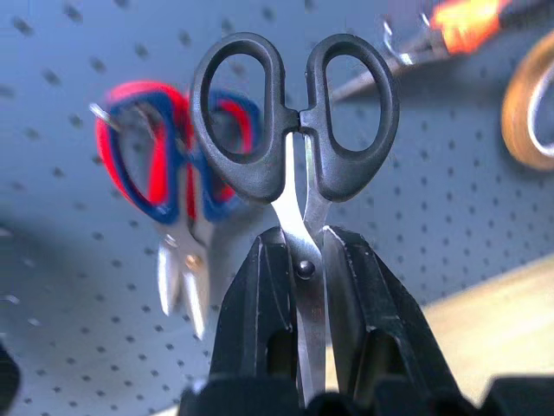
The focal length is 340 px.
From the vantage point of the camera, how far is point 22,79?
0.595ft

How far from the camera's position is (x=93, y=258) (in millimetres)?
248

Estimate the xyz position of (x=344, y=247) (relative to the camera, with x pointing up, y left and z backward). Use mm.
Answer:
(-9, -17, -85)

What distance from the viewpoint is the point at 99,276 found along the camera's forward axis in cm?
25.7

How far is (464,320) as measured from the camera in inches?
13.34

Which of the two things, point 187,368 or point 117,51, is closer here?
point 117,51

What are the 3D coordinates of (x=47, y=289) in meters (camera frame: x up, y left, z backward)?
(-0.059, 0.170, -0.252)

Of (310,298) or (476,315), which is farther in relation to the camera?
(476,315)

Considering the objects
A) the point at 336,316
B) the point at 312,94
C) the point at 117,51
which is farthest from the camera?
the point at 117,51

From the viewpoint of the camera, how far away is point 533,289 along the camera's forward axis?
13.74 inches

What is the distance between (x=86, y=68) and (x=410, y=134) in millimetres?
221

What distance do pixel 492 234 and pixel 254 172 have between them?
34.0 cm

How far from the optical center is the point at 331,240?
0.094 meters

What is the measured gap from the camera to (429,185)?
0.293 metres

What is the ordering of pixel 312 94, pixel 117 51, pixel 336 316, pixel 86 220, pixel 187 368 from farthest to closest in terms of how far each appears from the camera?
1. pixel 187 368
2. pixel 86 220
3. pixel 117 51
4. pixel 312 94
5. pixel 336 316

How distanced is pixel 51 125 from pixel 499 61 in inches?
11.95

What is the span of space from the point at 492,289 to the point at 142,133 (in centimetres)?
36.9

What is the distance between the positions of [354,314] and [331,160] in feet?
0.143

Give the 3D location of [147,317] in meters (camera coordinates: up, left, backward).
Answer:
(-0.090, 0.109, -0.288)

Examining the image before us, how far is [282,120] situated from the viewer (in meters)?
0.098

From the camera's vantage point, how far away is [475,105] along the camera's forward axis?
10.39 inches

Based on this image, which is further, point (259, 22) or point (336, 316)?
point (259, 22)

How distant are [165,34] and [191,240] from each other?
12.6 centimetres
